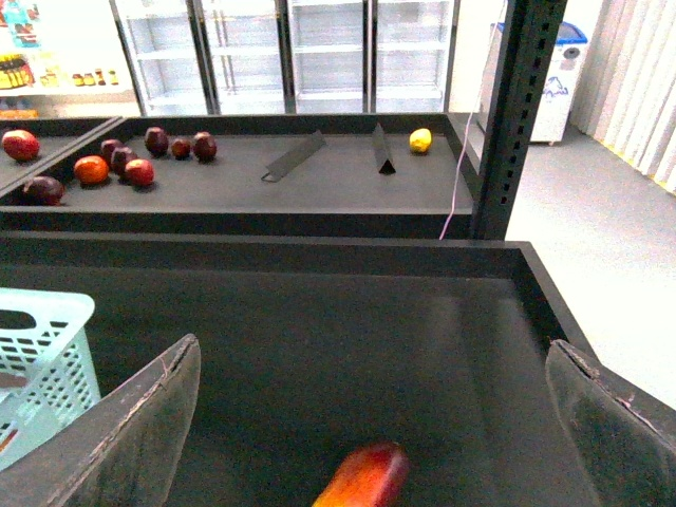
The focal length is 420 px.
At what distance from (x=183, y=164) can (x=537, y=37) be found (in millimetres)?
1035

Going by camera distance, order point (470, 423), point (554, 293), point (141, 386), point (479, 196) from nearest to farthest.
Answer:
1. point (141, 386)
2. point (470, 423)
3. point (554, 293)
4. point (479, 196)

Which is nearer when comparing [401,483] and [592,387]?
[592,387]

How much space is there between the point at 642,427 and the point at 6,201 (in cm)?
126.9

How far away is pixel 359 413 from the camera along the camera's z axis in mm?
550

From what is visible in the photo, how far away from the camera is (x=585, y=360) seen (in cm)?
8.8

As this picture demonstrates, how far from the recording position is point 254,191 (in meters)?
1.114

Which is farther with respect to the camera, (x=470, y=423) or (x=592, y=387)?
(x=470, y=423)

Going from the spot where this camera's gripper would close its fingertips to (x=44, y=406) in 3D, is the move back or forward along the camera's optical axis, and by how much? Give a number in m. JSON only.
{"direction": "forward", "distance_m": 0.344}

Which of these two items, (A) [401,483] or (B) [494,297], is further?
(B) [494,297]

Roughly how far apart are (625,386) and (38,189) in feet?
4.112

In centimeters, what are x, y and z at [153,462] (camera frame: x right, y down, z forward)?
(-3.5, 3.8, 7.8)

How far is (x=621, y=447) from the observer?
7.6 centimetres

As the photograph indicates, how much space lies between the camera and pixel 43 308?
0.470 metres

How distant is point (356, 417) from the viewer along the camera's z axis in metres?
0.545

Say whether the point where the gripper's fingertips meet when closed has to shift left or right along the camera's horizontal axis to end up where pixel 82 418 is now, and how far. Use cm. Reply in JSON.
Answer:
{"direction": "left", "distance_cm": 5.0}

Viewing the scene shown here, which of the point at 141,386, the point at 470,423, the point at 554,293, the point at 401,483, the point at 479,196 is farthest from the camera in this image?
the point at 479,196

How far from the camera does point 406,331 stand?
2.251 ft

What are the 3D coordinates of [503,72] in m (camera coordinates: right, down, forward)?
(0.260, -0.294, 0.658)

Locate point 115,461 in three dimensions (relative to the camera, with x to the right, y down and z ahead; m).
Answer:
(-0.036, 0.033, 0.067)

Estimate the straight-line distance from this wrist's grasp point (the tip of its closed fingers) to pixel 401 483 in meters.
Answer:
0.419

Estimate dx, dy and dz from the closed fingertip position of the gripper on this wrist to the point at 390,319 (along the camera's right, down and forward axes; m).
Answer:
(0.080, 0.080, 0.610)

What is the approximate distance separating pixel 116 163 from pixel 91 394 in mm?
889

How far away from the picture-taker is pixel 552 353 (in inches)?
3.85

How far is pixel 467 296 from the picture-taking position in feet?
2.476

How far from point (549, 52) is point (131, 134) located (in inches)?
55.08

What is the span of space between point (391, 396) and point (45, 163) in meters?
1.159
